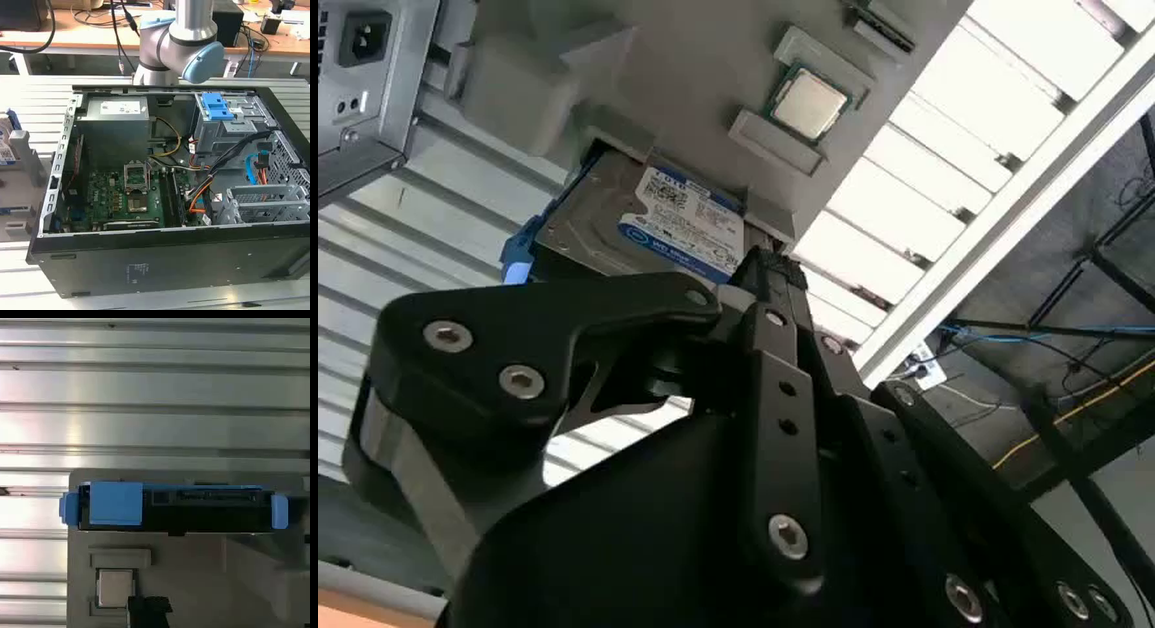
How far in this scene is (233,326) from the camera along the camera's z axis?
0.354 m

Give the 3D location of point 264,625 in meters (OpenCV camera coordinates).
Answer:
(0.097, 0.137, 0.330)

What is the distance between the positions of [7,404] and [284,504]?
26.6 centimetres

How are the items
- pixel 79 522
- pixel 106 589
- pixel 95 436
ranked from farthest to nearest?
pixel 95 436
pixel 106 589
pixel 79 522

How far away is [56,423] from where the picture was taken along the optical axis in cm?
33.5

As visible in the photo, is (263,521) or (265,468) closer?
(263,521)

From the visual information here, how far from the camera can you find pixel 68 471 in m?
0.335

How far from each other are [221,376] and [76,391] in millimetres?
138

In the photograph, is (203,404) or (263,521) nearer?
(263,521)

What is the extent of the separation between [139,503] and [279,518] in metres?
0.068

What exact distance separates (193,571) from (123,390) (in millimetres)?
180

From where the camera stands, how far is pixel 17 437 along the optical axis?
33.1 centimetres

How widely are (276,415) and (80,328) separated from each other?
20.5cm

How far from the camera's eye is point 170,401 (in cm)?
34.5

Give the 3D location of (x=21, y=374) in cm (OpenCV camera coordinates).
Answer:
(-12.7, -9.4, 33.3)

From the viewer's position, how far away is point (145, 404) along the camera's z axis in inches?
13.51

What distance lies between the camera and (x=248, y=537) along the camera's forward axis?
33.7 cm

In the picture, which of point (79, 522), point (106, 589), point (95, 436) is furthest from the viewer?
point (95, 436)

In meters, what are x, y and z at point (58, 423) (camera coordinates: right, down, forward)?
(-0.091, -0.046, 0.335)

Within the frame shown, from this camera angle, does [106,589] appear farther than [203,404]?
No

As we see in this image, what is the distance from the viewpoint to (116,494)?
0.178 meters

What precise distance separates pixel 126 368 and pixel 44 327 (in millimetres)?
88

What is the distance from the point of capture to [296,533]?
343 mm
